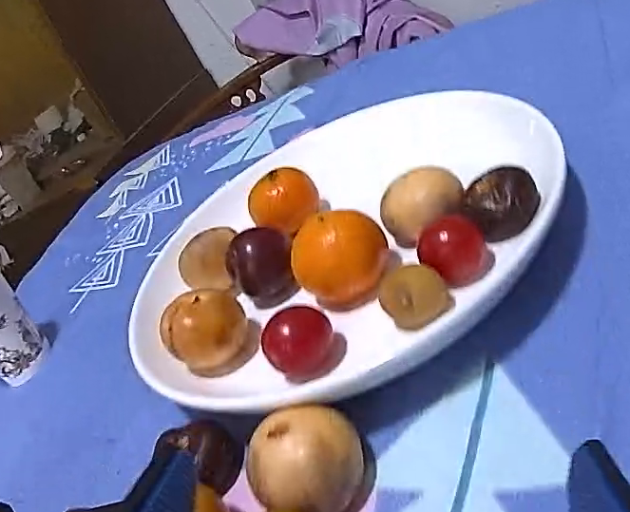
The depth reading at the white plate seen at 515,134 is 310 millimetres.
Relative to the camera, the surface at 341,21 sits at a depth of 1092 millimetres.
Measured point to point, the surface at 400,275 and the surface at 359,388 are 53 millimetres apart.
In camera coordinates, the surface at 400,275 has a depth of 246 millimetres.
